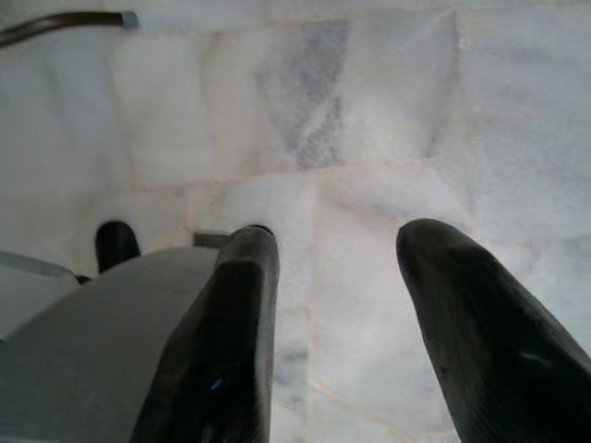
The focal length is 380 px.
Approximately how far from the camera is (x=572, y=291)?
63.1cm

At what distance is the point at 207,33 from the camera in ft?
2.057

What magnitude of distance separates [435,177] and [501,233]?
0.149 meters

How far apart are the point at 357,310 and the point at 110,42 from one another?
0.622m

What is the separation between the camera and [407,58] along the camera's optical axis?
2.035ft

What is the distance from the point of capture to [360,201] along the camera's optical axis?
62.8 centimetres

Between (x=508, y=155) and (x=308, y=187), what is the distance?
0.340 m

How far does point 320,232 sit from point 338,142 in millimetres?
154

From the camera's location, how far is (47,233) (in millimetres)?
646

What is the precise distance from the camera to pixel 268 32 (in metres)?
0.625

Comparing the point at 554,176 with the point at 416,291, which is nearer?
the point at 416,291

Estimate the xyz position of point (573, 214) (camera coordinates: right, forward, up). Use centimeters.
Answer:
(46.8, 62.2, 0.5)

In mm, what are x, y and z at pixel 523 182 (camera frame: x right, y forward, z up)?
(383, 622, 59)

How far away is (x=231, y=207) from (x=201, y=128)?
143mm

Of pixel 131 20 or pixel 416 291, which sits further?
pixel 131 20

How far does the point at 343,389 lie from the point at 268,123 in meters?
0.478

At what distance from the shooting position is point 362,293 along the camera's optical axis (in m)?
0.632

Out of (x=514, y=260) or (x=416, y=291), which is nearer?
(x=416, y=291)

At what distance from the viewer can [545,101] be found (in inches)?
24.40

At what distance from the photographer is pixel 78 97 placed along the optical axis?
63.4 cm

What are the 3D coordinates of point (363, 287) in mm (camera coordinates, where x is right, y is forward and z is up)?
(114, 632, -119)
